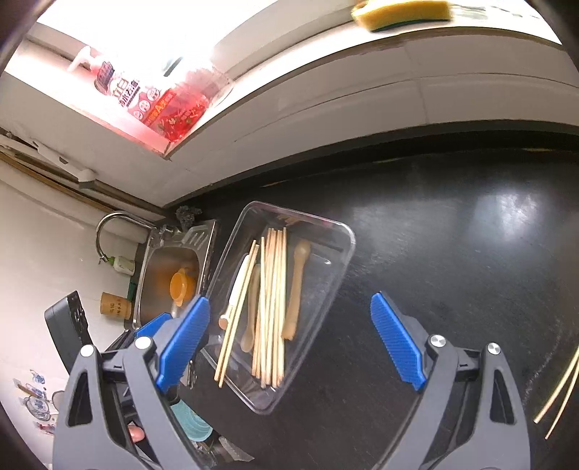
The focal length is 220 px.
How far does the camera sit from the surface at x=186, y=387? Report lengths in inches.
Close to 15.6 in.

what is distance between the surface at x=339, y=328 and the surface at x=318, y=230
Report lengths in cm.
~13.6 cm

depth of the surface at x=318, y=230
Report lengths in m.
I'd say 0.308 m.

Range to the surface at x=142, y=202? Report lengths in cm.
Roughly 64.3 cm from the viewpoint.

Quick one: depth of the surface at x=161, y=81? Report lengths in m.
Estimated at 0.238 m.

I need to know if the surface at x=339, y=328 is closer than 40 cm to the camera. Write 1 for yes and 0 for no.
1

